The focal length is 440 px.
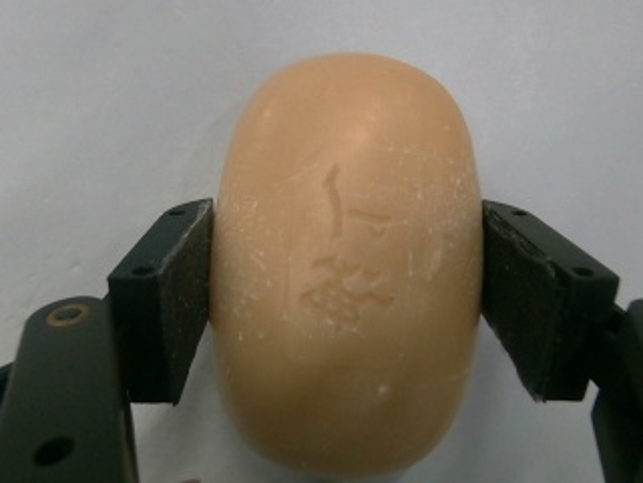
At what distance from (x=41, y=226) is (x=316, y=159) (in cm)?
7.9

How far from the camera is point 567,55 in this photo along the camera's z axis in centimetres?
12.3

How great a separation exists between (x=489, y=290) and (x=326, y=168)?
0.044m

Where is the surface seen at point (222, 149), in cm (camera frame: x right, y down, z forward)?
(-2.7, -2.4, 11.6)

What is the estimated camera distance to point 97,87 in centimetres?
11.7

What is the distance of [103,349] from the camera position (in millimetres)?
62

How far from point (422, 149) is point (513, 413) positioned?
2.85 inches

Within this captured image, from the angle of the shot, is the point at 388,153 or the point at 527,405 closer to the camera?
the point at 388,153

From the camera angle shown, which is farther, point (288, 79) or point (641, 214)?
point (641, 214)

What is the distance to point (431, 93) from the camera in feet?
0.292

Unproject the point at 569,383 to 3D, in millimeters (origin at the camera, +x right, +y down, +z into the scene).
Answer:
(43, 24, 75)

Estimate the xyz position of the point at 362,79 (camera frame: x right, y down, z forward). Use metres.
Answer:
(0.008, -0.032, 0.086)

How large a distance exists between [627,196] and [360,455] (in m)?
0.099

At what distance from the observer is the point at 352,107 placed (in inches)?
3.26

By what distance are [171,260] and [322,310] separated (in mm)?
27

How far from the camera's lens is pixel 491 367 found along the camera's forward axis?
0.365 ft

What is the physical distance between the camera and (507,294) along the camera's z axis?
85 millimetres

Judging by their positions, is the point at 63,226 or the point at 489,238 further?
the point at 63,226

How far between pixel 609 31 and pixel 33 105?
162 millimetres

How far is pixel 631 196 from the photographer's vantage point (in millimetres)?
118

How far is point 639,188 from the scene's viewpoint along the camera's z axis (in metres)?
0.118
